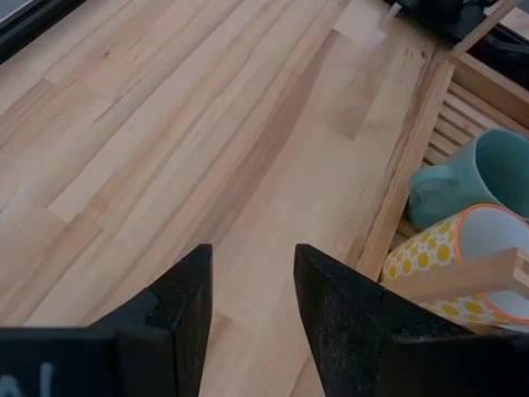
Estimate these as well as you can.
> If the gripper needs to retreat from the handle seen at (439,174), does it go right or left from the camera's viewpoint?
Left.
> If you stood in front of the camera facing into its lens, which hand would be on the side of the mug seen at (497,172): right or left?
Left.
